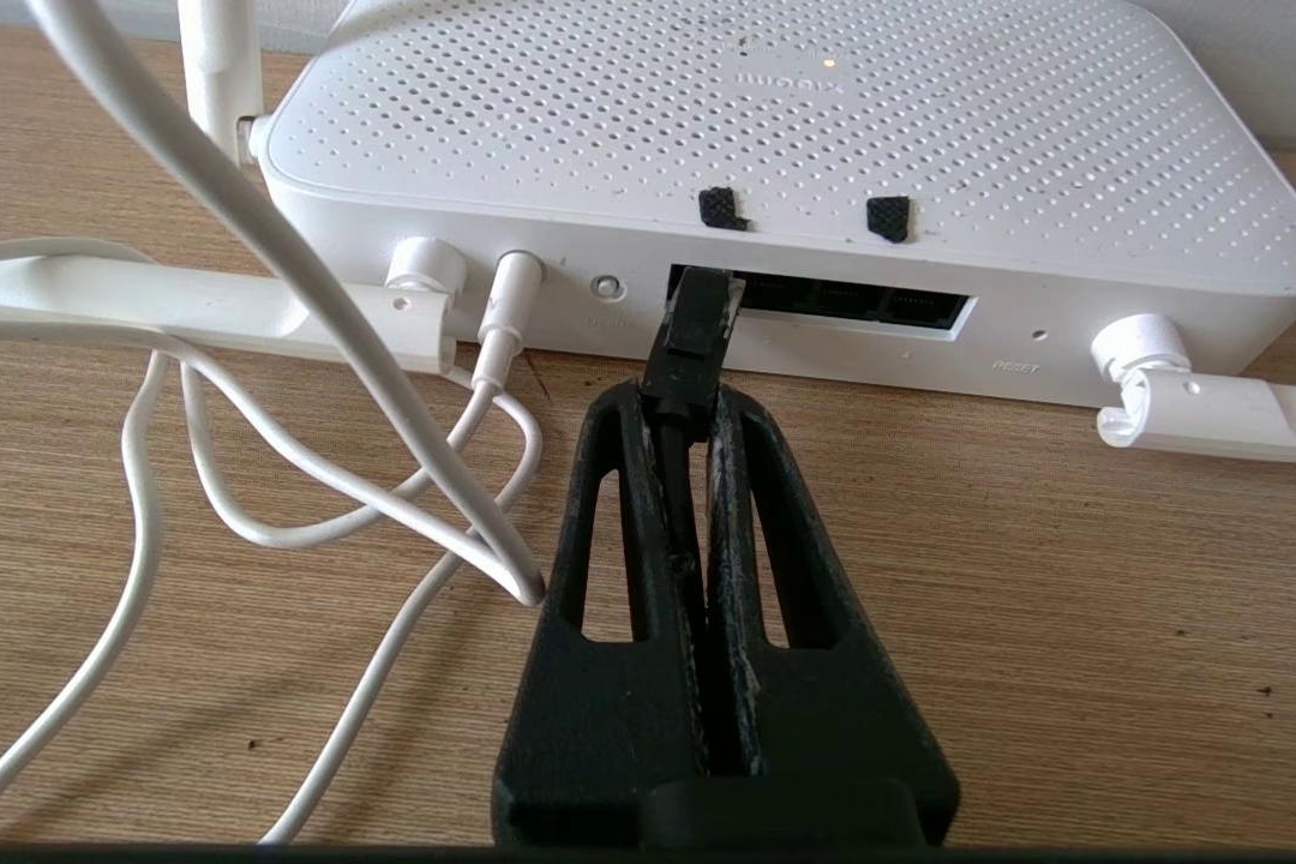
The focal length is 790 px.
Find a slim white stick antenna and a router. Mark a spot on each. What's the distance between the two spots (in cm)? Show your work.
Slim white stick antenna: at (221, 55), depth ≈ 15.0 cm
Router: at (520, 124), depth ≈ 14.3 cm
Offset across the image ≈ 6.0 cm
Depth offset = 15.0 − 14.3 = 0.7 cm
Straight-line distance = √(offset across the image² + depth offset²) = √(6.0² + 0.7²) = 6.0 cm
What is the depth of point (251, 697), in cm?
11.6
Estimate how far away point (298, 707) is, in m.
0.12
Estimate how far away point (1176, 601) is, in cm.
13.0
